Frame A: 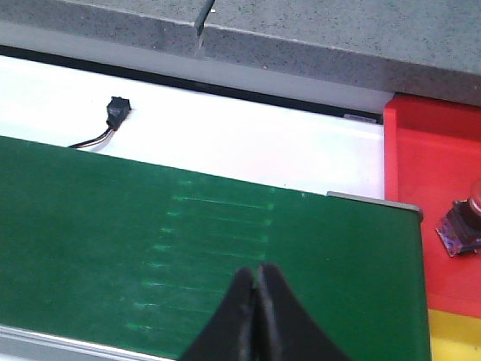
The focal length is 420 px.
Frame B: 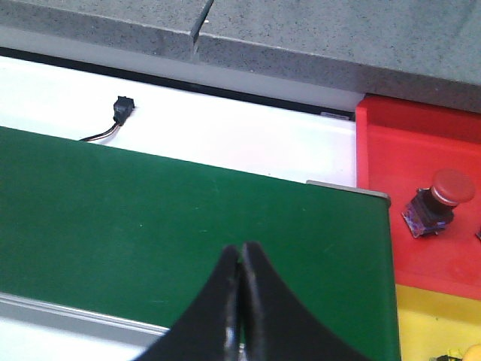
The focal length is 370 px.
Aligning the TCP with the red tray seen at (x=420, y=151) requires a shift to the right.
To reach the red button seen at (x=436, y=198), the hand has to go right.
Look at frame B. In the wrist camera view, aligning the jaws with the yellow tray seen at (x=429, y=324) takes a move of 17.1cm to the right and 17.8cm down.
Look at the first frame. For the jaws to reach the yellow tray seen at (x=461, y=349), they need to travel 16.6cm to the right, 17.4cm down and 17.4cm forward.
